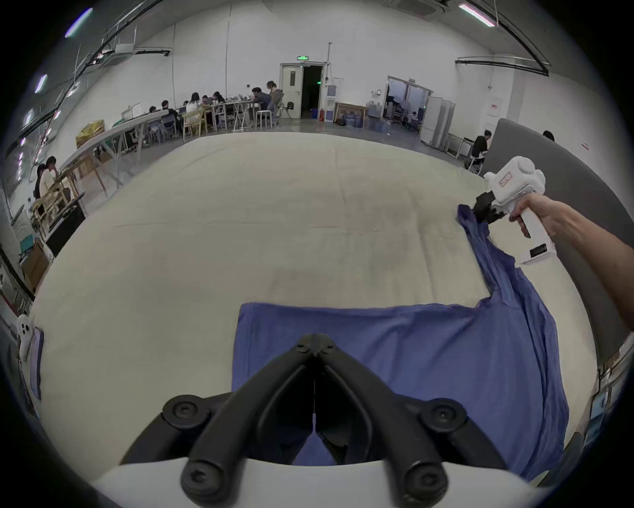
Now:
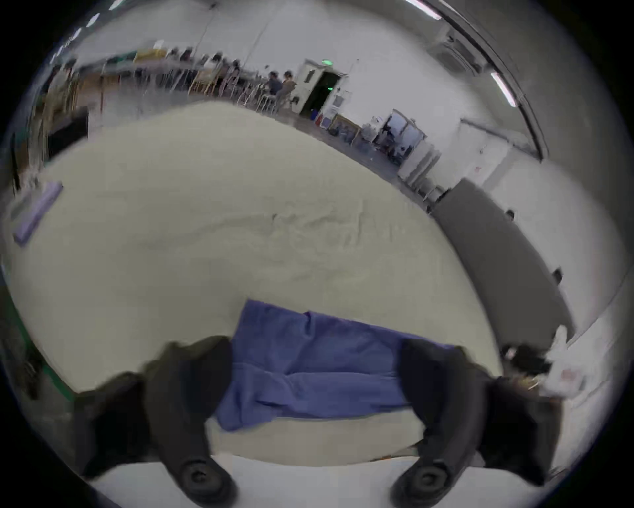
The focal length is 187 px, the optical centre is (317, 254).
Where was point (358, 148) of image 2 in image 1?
[371, 128]
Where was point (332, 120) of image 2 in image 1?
[334, 111]
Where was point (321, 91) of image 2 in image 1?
[311, 88]
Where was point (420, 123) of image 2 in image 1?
[420, 81]
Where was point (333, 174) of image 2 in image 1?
[351, 171]
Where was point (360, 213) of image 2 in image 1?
[413, 226]
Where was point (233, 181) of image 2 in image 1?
[178, 269]
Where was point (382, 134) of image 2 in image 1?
[388, 106]
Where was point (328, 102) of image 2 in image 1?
[322, 95]
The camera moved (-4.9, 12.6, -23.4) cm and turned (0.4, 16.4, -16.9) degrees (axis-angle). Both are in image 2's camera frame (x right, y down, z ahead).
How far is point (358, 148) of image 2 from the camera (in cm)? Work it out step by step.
Match in image 1: (371, 128)
Lens distortion: too large to triangulate
Depth by eye ≈ 571.1 cm
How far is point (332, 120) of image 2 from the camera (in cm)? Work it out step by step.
Match in image 1: (334, 111)
Lens distortion: too large to triangulate
Depth by eye ≈ 541.2 cm
